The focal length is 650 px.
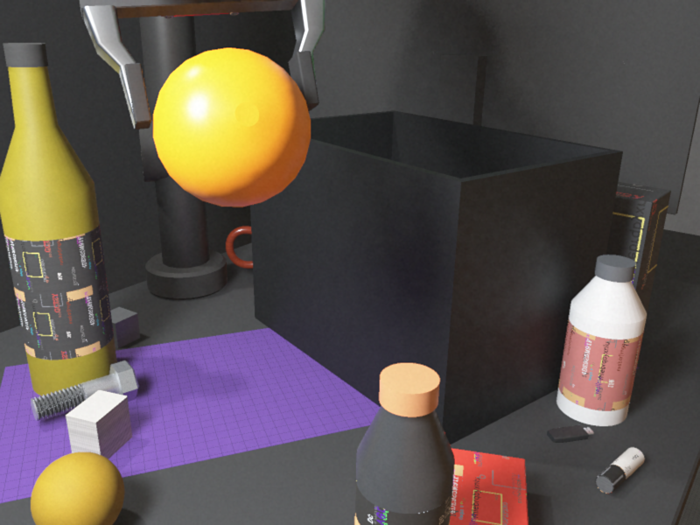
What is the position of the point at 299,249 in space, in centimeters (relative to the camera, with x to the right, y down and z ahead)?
(-4.9, -1.2, 63.1)

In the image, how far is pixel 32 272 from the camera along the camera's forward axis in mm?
536

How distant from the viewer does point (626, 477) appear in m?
0.48

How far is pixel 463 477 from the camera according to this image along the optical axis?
445 mm

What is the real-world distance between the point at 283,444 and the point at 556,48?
577 millimetres

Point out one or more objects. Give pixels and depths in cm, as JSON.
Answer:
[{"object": "plug", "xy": [569, 434], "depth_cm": 53.2}, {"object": "ball", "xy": [78, 492], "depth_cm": 39.9}, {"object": "block", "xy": [100, 424], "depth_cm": 48.7}, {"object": "bottle", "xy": [602, 346], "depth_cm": 52.9}]

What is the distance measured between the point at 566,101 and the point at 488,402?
437 millimetres

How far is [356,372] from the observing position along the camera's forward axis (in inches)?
23.40

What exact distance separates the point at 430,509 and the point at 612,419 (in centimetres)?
29.2

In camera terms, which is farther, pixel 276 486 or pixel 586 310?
pixel 586 310

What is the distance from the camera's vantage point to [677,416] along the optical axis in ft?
1.86

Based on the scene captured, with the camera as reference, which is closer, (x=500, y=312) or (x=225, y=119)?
(x=225, y=119)

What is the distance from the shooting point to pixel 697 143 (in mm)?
2553

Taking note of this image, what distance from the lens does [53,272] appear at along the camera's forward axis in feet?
1.76

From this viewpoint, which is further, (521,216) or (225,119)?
(521,216)

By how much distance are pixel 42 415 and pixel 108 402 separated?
2.85 inches

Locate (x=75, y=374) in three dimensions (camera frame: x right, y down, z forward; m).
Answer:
(-0.244, 0.099, 0.574)

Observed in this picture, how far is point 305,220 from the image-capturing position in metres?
0.61
